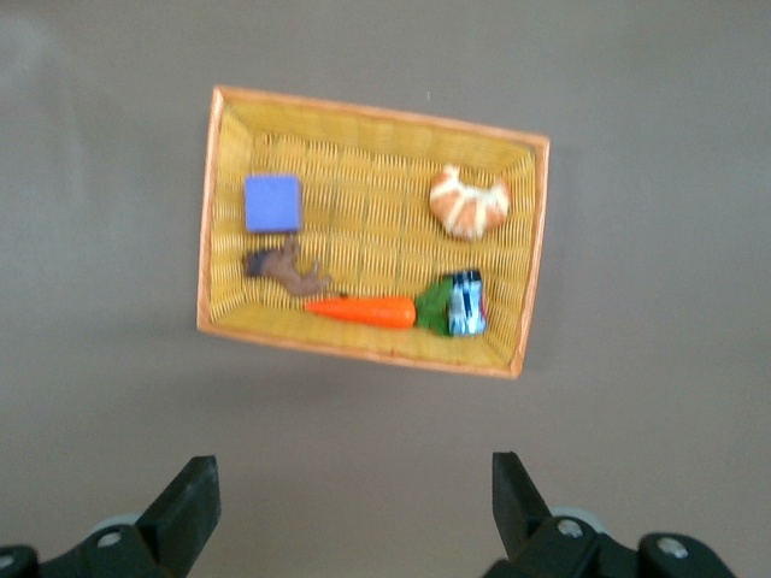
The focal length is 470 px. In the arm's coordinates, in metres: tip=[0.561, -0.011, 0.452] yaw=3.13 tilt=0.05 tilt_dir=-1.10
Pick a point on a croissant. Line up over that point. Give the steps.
Croissant: pixel (470, 211)
Where the gripper would land: (383, 313)
Error right in the image ~ 0.106 m
Error up in the image ~ 0.124 m
Image right, in the arm's axes = (cos(yaw), sin(yaw)) = (cos(3.13), sin(3.13)) = (-1.000, 0.012)
Image up, in the arm's axes = (-sin(yaw), cos(yaw)) = (-0.012, -1.000)
Move = error right * image right + error up * image up = 0.106 * (-1.000, 0.012) + 0.124 * (-0.012, -1.000) = (-0.107, -0.123) m
Goal = tip + move = (0.561, -0.011) + (-0.107, -0.123) = (0.454, -0.134) m
Distance to move = sqrt((-0.107)**2 + (-0.123)**2) = 0.163 m
Lined up already (within 0.02 m)? 0.163 >= 0.02, so no
